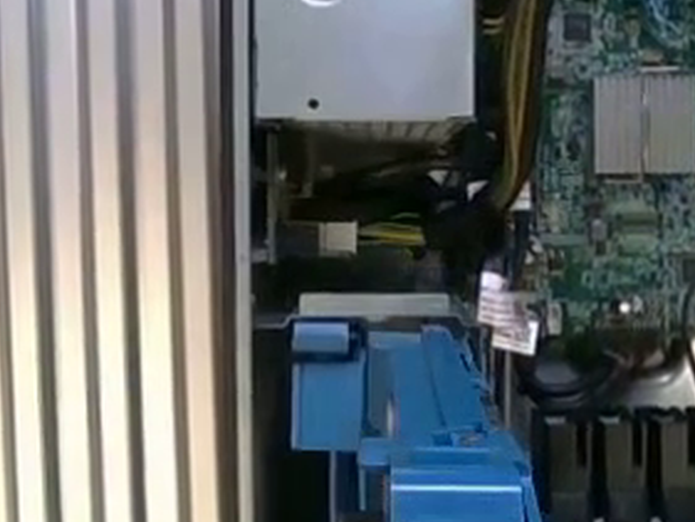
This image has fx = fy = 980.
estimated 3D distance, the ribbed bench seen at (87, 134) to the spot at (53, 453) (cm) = 15.1
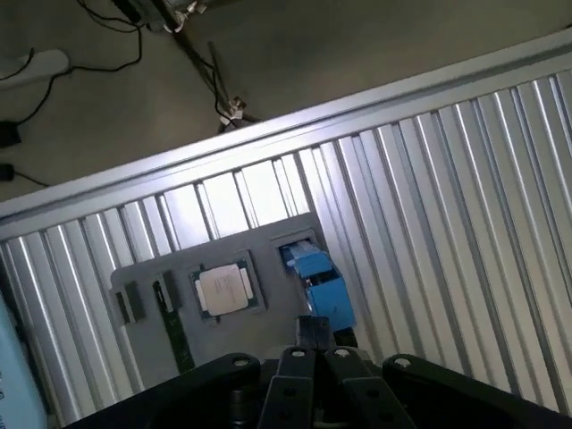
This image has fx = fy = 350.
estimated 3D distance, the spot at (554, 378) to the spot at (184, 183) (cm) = 40.8
